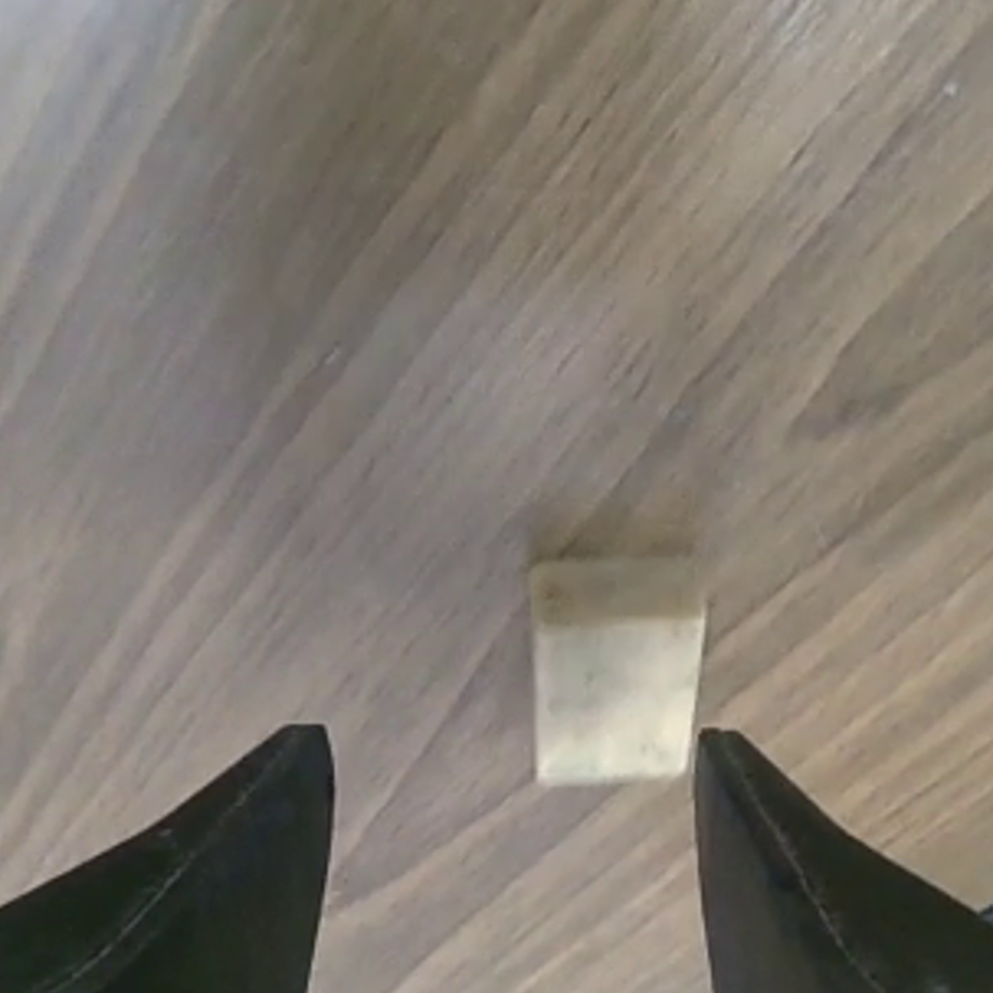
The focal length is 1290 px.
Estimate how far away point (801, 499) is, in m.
0.165
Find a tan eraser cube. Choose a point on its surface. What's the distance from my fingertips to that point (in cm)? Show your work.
Where the fingertips would meet: pixel (510, 754), depth ≈ 14.9 cm
Tan eraser cube: pixel (617, 624), depth ≈ 16.1 cm
Forward = object depth - fingertip depth = 16.1 - 14.9 = 1.2 cm
Right of the fingertips ≈ 1.3 cm
Down from the fingertips ≈ -1.5 cm
Distance = sqrt(forward^2 + right^2 + down^2) = sqrt(1.2^2 + 1.3^2 + (-1.5)^2) = 2.3 cm
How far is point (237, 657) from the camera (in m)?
0.178
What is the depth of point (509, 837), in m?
0.213
